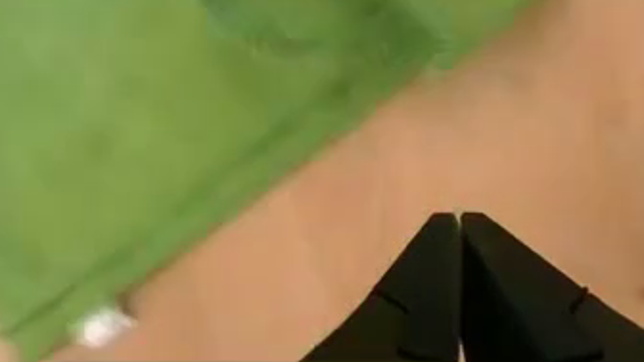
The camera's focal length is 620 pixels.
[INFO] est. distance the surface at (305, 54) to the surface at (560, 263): 9.7 centimetres
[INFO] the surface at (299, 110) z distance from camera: 19.5 centimetres
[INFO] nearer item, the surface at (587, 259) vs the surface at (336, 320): the surface at (587, 259)
